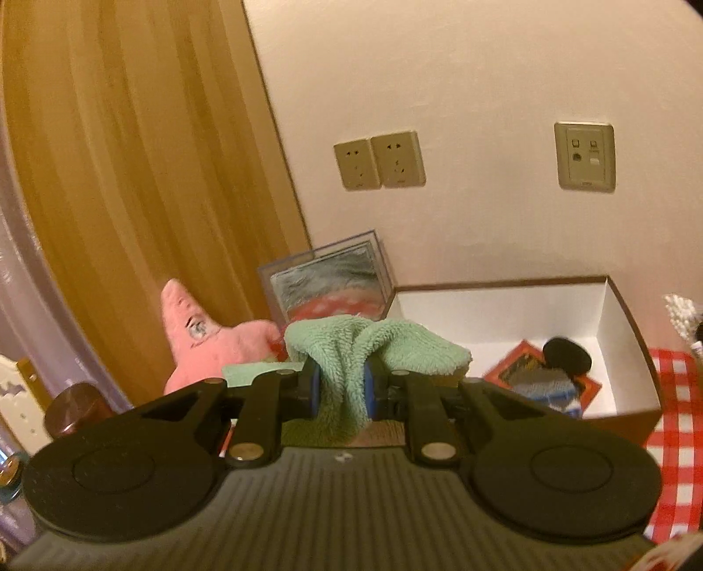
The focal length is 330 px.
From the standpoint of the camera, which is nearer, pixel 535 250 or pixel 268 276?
pixel 535 250

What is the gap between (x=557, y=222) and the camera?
391 millimetres

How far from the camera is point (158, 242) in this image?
0.480 metres

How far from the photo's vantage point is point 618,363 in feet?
1.016

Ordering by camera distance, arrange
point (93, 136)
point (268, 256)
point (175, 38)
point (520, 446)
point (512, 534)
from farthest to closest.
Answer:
point (268, 256), point (175, 38), point (93, 136), point (520, 446), point (512, 534)

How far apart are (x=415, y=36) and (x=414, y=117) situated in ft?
0.432

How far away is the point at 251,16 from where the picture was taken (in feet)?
1.685

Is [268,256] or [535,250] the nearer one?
[535,250]

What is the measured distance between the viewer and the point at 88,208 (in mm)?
378

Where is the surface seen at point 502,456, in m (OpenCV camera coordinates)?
(0.032, 0.036, 0.054)

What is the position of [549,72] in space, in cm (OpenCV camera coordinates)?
(26.3, -26.1, 29.4)

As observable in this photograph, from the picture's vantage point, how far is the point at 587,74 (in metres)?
0.260

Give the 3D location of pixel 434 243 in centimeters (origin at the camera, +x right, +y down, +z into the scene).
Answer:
(15.8, -6.0, 54.9)

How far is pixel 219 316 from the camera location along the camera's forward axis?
1.918 ft

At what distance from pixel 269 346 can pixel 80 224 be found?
374mm

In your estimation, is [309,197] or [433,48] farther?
[309,197]

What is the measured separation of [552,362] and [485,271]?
18.9 centimetres

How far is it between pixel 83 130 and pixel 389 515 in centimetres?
56.9

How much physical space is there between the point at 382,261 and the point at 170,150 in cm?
42.5

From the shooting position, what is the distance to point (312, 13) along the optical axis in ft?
1.456

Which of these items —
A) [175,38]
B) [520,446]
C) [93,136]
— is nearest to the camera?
[520,446]

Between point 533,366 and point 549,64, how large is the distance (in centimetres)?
42.4

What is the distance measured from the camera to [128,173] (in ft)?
1.380
